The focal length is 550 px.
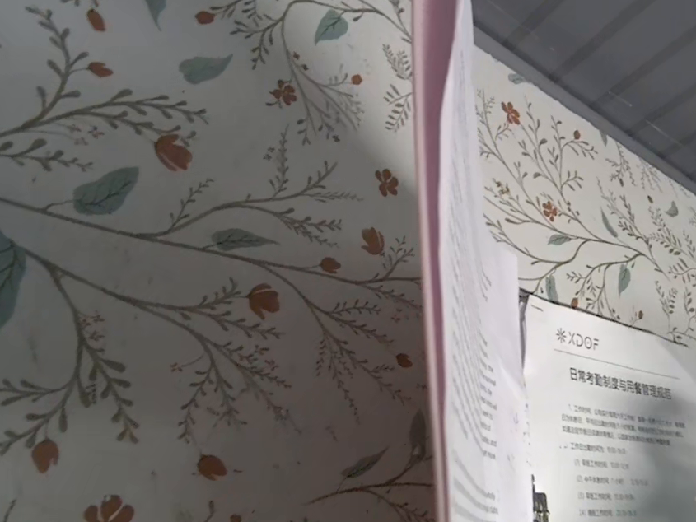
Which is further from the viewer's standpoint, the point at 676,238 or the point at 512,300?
the point at 676,238

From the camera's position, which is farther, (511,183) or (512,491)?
(511,183)

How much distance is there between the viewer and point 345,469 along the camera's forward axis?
25.9 cm

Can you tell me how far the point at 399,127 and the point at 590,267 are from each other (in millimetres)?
183

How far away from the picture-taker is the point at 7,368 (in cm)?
21.8

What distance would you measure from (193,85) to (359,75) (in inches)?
4.09

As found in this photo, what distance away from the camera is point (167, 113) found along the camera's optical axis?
0.286 m

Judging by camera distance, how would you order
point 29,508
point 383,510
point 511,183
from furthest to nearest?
point 511,183, point 383,510, point 29,508

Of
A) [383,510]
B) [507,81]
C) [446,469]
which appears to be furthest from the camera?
[507,81]

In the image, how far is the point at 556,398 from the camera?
340 mm

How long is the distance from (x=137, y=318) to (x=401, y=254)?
142 millimetres

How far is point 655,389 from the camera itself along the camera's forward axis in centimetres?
39.5

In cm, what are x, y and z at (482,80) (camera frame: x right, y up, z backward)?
(10.3, 12.4, -41.8)

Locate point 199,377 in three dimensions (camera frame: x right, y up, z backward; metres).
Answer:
(-0.060, -0.048, -0.247)

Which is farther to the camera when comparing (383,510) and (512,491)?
(512,491)

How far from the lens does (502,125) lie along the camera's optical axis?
0.414 meters

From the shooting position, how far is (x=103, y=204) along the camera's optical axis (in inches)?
10.07

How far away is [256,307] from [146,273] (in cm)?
4.7

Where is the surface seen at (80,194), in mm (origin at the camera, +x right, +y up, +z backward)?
(-105, 23, -253)

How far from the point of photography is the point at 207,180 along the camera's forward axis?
0.283m

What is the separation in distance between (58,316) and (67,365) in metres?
0.018

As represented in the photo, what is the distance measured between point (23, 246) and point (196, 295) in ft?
0.206

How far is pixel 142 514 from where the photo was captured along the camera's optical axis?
8.58 inches
